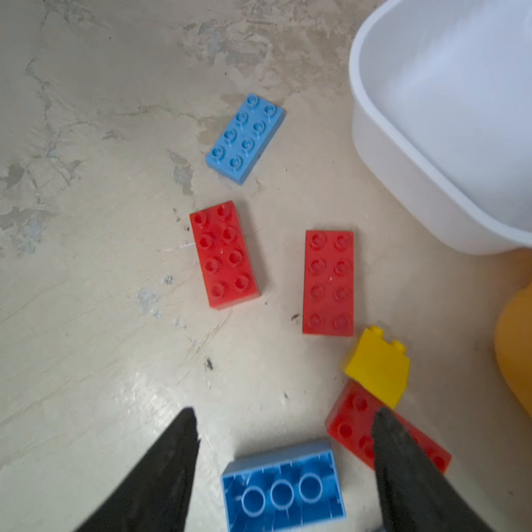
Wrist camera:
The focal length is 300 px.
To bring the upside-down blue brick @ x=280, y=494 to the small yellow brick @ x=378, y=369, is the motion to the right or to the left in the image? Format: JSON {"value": "right"}
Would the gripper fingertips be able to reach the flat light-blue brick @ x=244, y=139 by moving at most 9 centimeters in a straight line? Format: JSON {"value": false}
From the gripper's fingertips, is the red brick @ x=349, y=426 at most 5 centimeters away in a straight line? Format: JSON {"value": false}
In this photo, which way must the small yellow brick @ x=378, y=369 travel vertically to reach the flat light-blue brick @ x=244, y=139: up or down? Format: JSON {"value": "up"}
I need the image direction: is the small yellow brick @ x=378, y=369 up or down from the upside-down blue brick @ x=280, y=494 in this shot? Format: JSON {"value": "up"}
